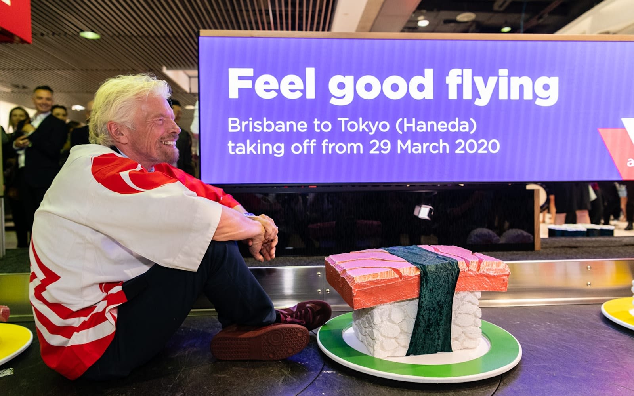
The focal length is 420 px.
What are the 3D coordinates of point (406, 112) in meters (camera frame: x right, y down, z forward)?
(0.47, -0.45, 2.20)

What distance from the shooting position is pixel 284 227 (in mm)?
2379

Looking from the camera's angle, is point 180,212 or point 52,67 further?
point 52,67

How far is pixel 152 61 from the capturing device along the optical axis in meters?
6.88

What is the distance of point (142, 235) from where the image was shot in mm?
1145

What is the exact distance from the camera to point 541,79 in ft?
7.31

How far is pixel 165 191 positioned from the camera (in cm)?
116

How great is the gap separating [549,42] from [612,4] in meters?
4.00

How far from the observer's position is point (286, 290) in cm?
202

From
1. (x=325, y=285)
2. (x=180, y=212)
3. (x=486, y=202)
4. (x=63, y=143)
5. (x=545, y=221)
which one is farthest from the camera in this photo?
(x=545, y=221)

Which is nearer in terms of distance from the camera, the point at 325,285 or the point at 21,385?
the point at 21,385

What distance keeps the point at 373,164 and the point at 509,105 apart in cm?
79

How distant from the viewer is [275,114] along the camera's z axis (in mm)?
2148

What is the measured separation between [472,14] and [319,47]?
4228 mm

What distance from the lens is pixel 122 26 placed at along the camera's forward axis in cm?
534

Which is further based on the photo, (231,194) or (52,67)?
(52,67)

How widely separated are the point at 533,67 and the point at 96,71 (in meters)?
7.13

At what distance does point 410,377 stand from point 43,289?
3.48 ft

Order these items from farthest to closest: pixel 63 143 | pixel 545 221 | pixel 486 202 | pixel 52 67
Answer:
pixel 52 67 → pixel 545 221 → pixel 63 143 → pixel 486 202

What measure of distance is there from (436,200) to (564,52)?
1023mm

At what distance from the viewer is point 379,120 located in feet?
7.18

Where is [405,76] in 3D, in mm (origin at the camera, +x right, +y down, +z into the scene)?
(461, -634, 2189)

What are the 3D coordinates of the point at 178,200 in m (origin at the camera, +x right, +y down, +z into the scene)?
(-0.38, 0.01, 1.16)
